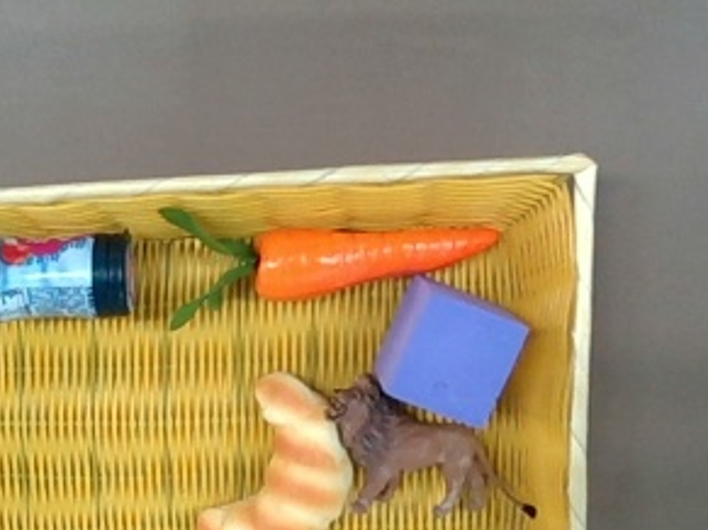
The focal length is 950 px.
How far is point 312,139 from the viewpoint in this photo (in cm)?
55.5

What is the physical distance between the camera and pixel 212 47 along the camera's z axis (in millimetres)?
547

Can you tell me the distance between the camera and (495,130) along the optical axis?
22.00 inches

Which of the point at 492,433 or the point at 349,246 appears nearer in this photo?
the point at 349,246

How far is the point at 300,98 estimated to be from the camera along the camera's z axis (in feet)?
1.812

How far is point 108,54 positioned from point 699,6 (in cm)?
34.4

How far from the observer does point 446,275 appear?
0.562 m

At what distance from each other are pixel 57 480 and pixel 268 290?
18.4cm

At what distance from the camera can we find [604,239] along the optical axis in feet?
1.865

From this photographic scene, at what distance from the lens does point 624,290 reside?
0.572 meters

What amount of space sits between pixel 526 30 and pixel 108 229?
0.876 feet

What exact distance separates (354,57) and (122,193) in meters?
0.159

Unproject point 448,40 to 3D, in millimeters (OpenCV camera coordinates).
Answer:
(54, -131, 552)

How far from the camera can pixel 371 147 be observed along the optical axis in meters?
0.557

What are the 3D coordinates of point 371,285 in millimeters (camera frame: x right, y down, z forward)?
(10, 12, 564)

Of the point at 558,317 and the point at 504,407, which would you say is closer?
the point at 558,317

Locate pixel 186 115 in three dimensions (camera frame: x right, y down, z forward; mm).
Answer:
(-99, -88, 551)

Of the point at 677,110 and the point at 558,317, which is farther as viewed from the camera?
the point at 677,110

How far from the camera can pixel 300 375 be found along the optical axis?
569mm

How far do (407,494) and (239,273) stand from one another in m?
0.170

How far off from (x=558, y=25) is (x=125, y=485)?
0.378 meters
